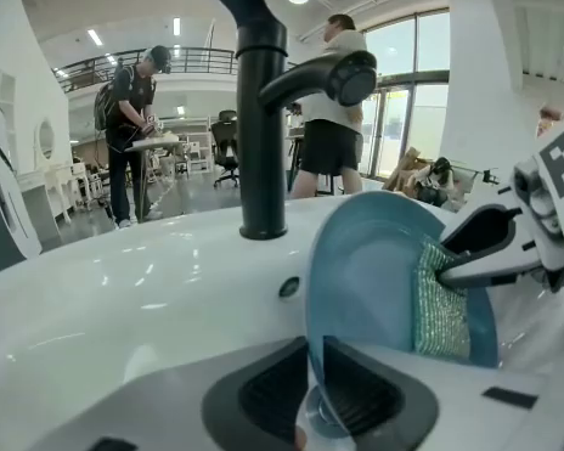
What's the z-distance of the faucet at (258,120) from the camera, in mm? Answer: 134 millimeters
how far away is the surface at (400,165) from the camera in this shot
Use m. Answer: 2.788 meters
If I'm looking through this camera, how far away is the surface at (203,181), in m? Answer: 3.603 meters
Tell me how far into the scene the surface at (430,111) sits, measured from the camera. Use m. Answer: 2.708 meters
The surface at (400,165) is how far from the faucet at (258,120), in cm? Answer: 353.0 centimeters
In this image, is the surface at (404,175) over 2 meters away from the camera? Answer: yes
